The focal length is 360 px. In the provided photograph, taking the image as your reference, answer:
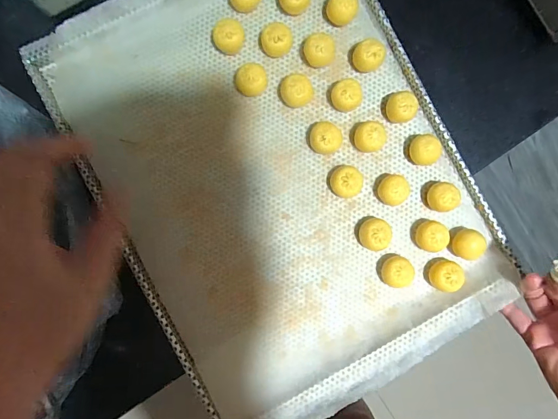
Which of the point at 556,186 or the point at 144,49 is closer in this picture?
the point at 144,49

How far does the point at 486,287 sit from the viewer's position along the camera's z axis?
32.8 cm

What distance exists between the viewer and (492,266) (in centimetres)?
33.2

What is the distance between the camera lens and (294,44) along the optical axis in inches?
13.47

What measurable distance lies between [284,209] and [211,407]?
18.5cm

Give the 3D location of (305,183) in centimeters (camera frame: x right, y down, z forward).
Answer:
(2.5, -2.4, 33.6)

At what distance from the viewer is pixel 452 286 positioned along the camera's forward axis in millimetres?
318

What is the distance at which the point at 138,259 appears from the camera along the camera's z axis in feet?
1.050

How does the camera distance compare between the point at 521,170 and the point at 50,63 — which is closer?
the point at 50,63

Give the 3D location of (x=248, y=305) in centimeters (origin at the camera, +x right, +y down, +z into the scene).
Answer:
(-2.8, 8.7, 32.7)

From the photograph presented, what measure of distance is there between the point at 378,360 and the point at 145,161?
274 mm

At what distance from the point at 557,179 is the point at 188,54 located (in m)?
1.330

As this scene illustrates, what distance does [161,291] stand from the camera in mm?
322

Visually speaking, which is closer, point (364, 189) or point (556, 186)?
point (364, 189)

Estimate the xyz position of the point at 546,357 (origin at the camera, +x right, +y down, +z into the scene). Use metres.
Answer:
(0.216, 0.120, 0.289)

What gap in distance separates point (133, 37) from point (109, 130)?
0.087m

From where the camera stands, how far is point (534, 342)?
0.999 feet

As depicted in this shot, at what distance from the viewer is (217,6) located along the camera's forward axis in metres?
0.335

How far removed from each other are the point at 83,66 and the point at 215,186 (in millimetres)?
158

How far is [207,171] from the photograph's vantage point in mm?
331

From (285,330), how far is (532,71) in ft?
1.143
